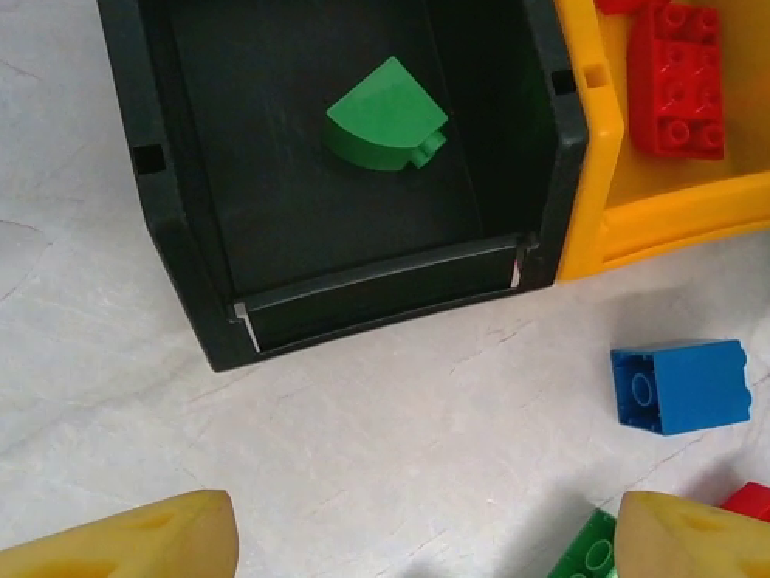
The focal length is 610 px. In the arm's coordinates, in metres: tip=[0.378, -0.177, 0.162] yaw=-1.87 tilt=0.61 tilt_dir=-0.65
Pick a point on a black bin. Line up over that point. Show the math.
Black bin: at (386, 302)
Where the gripper would land: (336, 430)
Offset right in the picture ≈ 0.011 m
Offset up in the picture ≈ 0.044 m
Picture right, in the arm's axes = (cos(yaw), sin(yaw)) = (cos(-1.87), sin(-1.87)) = (-0.295, -0.956)
Picture up, in the arm's axes = (-sin(yaw), cos(yaw)) = (0.956, -0.295)
Move = offset right × picture right + offset up × picture up = 0.011 × (-0.295, -0.956) + 0.044 × (0.956, -0.295) = (0.039, -0.023) m
Target = tip + move = (0.378, -0.177) + (0.039, -0.023) = (0.417, -0.200) m
Length of the move = √(0.039² + (-0.023)²) = 0.045 m
Already lined up (within 0.02 m)? 0.045 ≥ 0.02, so no
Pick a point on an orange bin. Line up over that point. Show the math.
Orange bin: at (693, 206)
Where the gripper would land: (336, 430)
Offset right in the picture ≈ 0.121 m
Offset up in the picture ≈ 0.080 m
Picture right, in the arm's axes = (cos(yaw), sin(yaw)) = (cos(-1.87), sin(-1.87)) = (-0.295, -0.956)
Picture up, in the arm's axes = (-sin(yaw), cos(yaw)) = (0.956, -0.295)
Move = offset right × picture right + offset up × picture up = 0.121 × (-0.295, -0.956) + 0.080 × (0.956, -0.295) = (0.041, -0.139) m
Target = tip + move = (0.378, -0.177) + (0.041, -0.139) = (0.419, -0.316) m
Length of the move = √(0.041² + (-0.139)²) = 0.145 m
Already lined up (within 0.02 m)? 0.145 ≥ 0.02, so no
